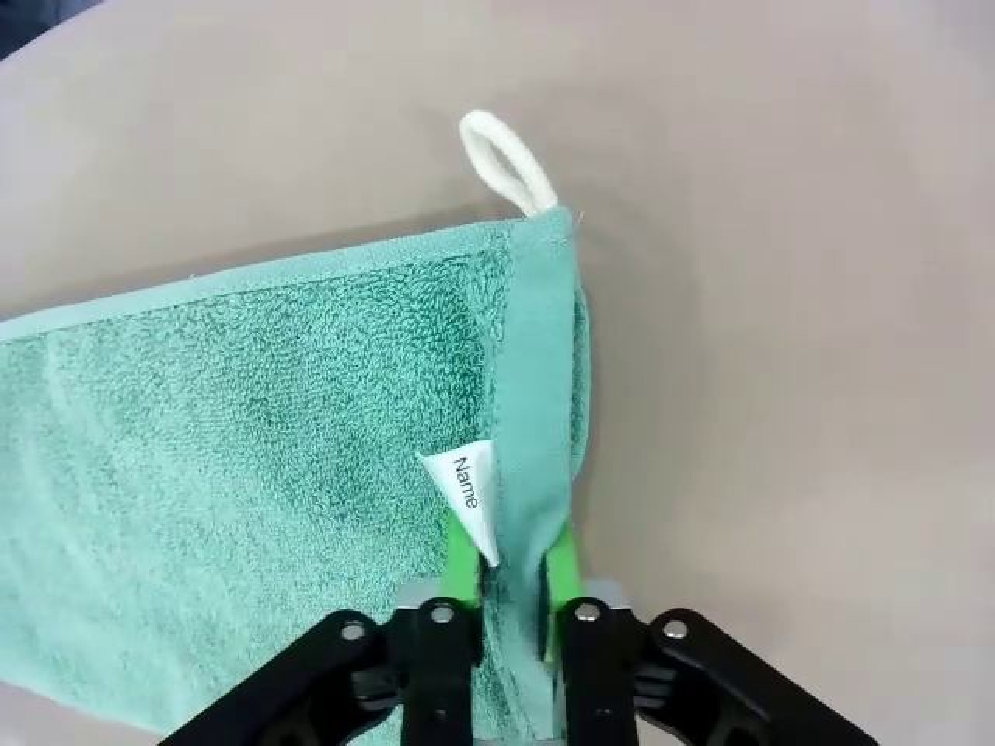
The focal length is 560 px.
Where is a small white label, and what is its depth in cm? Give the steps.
Pixel: (460, 473)
Edges: (455, 449), (477, 548)
Size in the image = sqrt((477 - 455)^2 + (548 - 449)^2) = 101 px
Real size ≈ 2.3 cm
Distance = focal length * real size / size in the image = 560 * 2.3 / 101 = 12.8 cm
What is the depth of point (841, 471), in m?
0.151
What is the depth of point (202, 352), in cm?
13.9
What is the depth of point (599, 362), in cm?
14.9
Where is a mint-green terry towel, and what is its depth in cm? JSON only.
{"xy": [215, 485], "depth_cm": 14.6}
